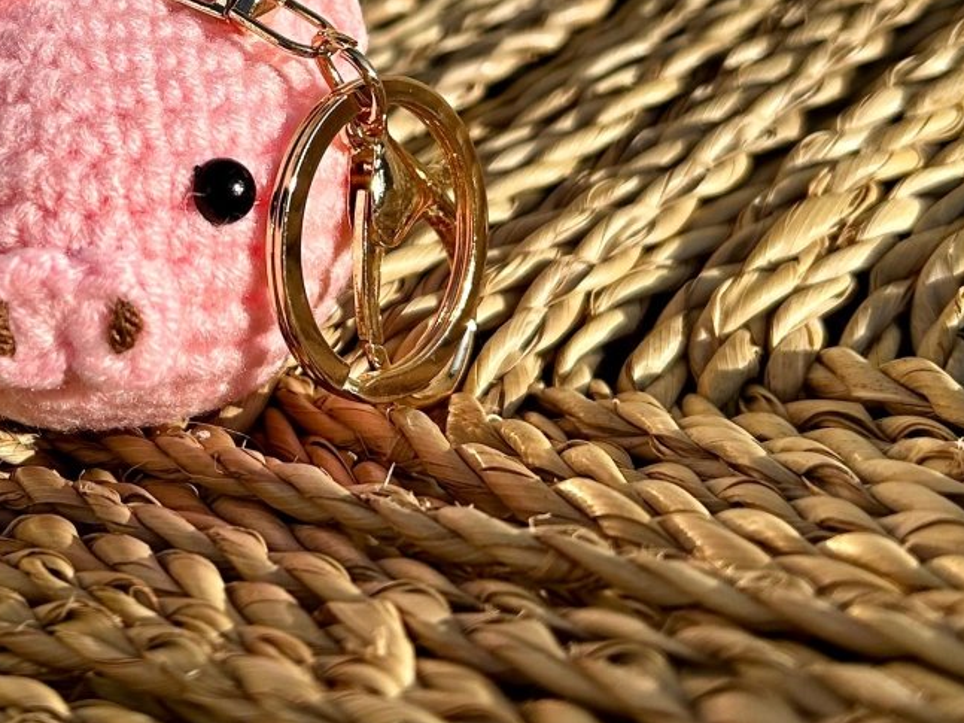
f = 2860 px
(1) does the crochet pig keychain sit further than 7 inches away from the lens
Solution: yep
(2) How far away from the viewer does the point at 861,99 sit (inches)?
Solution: 12.5
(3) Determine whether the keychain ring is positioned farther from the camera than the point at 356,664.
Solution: yep
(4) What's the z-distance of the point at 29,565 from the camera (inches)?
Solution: 10.5
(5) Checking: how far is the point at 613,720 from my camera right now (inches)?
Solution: 9.5
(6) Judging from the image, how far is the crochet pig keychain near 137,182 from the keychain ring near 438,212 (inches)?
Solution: 1.5
